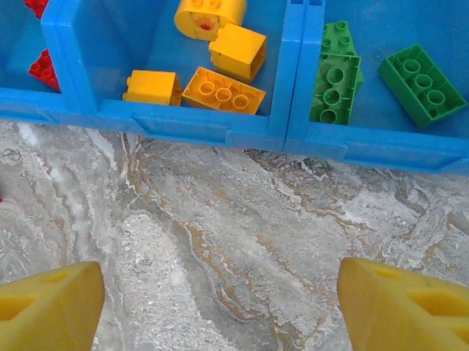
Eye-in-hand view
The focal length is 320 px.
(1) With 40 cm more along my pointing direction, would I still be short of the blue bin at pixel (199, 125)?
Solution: no
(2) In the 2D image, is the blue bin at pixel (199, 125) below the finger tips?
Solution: No.
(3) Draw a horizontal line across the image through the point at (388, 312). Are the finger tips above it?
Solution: Yes.
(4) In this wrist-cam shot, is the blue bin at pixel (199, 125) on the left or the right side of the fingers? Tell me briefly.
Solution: Measured against the claw, the blue bin at pixel (199, 125) lies left.
